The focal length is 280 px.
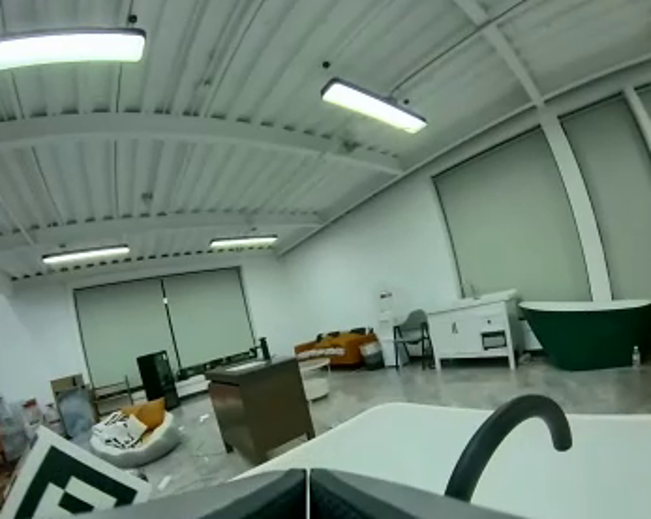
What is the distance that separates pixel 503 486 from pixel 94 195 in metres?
4.02

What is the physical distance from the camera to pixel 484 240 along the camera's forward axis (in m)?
3.44

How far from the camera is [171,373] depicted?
13.990 ft

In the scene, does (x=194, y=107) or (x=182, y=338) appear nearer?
(x=194, y=107)

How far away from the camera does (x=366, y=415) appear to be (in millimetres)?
936

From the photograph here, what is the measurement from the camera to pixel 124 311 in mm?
4319

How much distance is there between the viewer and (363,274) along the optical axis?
16.099ft

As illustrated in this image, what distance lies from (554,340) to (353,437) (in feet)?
8.15

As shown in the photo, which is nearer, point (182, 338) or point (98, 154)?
point (98, 154)

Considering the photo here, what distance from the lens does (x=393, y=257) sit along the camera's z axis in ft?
14.57

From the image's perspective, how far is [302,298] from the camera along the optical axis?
6.17 meters

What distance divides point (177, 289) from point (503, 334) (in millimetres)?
5222

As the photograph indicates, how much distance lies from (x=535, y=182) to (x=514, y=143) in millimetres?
545

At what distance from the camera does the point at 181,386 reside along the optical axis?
443.8cm

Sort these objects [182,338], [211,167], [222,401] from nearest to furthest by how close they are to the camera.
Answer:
[222,401]
[211,167]
[182,338]

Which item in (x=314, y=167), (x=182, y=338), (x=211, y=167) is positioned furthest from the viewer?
(x=182, y=338)

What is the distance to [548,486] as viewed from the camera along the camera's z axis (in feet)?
1.56

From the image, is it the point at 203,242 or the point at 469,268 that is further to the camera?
the point at 203,242

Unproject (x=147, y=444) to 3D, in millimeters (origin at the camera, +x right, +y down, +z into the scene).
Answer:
(-1705, 1689, 1999)

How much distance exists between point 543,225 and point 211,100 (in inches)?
140.08

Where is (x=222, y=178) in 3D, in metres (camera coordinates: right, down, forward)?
(-1.239, -1.020, 3.389)

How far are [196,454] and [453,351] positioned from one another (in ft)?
9.97

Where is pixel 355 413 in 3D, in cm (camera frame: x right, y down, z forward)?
(30.9, 146.2, 244.8)
